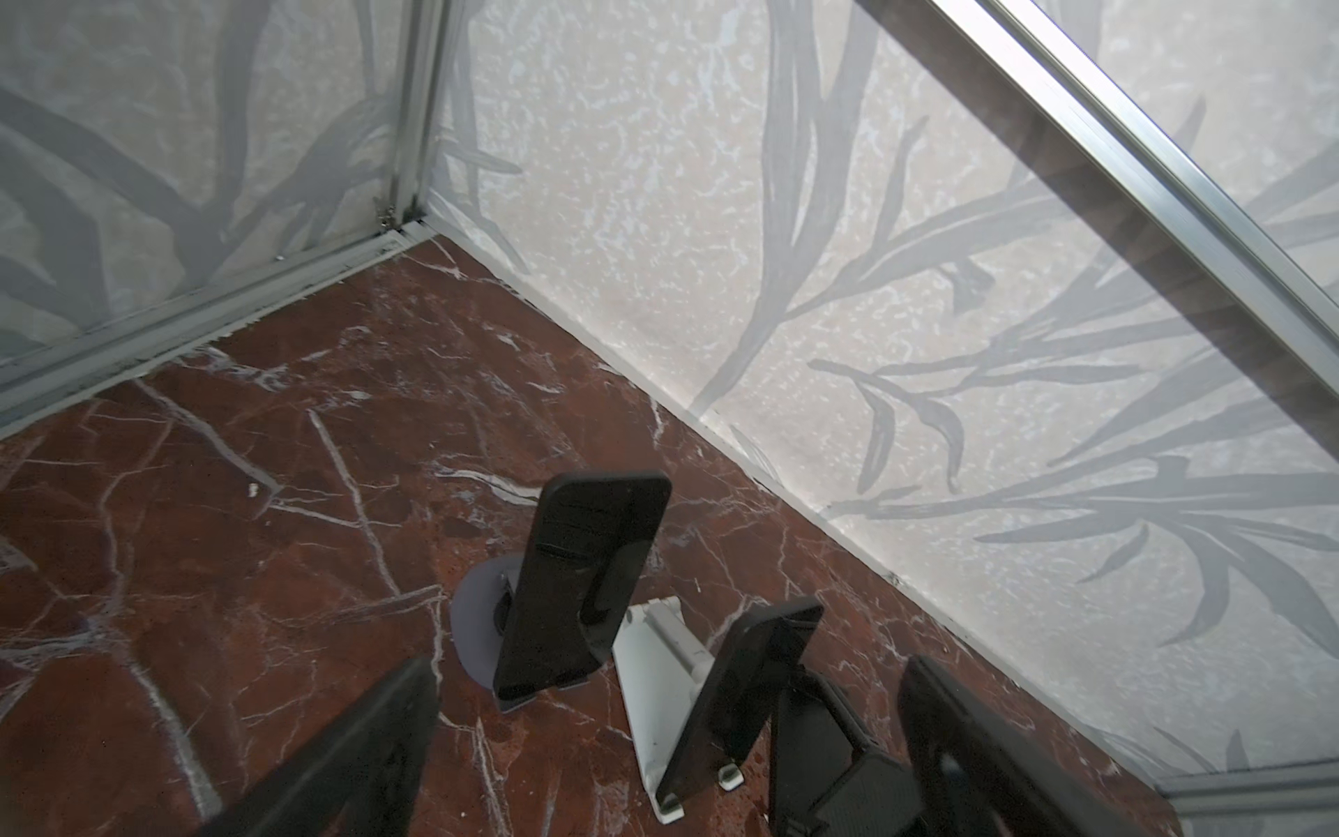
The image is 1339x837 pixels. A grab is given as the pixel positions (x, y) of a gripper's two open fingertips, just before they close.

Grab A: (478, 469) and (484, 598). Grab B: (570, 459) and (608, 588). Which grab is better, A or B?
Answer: B

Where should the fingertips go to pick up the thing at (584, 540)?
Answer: [[572, 460], [651, 575]]

